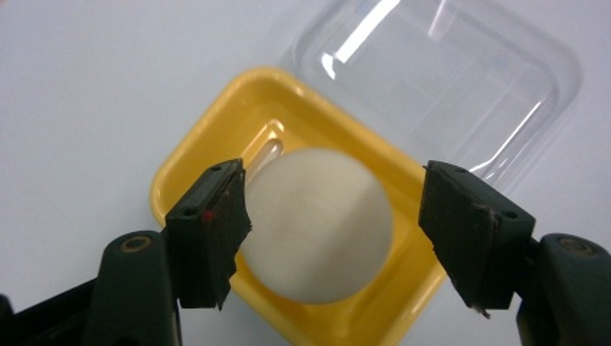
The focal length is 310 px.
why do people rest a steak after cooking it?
resting helps the meat hold on to its juices when you cut it.

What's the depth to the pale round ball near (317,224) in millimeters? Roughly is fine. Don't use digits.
One hundred twenty-seven millimetres.

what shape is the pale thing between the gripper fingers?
it's round.

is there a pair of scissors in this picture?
no, there aren't any scissors in view.

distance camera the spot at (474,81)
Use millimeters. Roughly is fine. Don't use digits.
One hundred seventy-six millimetres.

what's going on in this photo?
a dark two-fingered gripper is over a yellow tray with a pale round thing in it, next to a clear plastic container on a light surface.

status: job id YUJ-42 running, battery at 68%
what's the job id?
it's YUJ-42.

